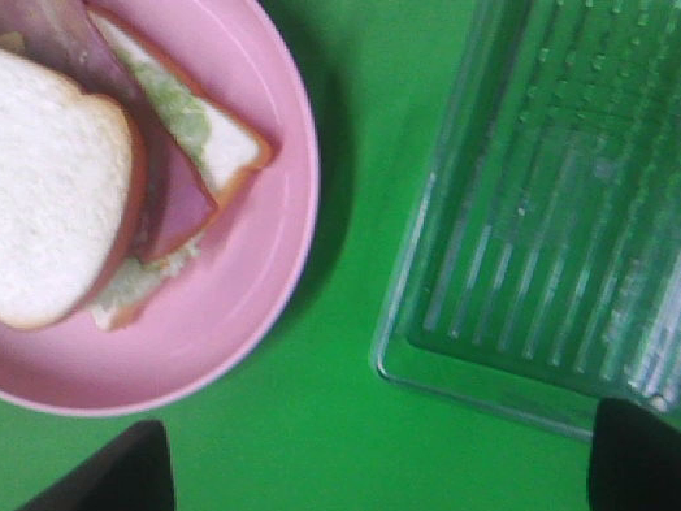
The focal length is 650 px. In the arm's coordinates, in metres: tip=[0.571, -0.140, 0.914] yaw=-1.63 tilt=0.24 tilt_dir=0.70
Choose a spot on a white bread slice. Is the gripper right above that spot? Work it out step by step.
White bread slice: pixel (48, 155)
Going straight down, the gripper lands at: (422, 285)
Gap right in the picture ≈ -0.143 m
Gap up in the picture ≈ 0.054 m
Picture right, in the arm's axes = (cos(yaw), sin(yaw)) = (cos(-1.63), sin(-1.63)) = (-0.059, -0.998)
Picture up, in the arm's axes = (-sin(yaw), cos(yaw)) = (0.998, -0.059)
Move = gap right · picture right + gap up · picture up = -0.143 · (-0.059, -0.998) + 0.054 · (0.998, -0.059) = (0.062, 0.140) m
Goal = tip + move = (0.571, -0.140) + (0.062, 0.140) = (0.633, 0.000) m
Distance to move = √(0.062² + 0.140²) = 0.153 m
Lined up (within 0.02 m)? 0.153 ≥ 0.02, so no
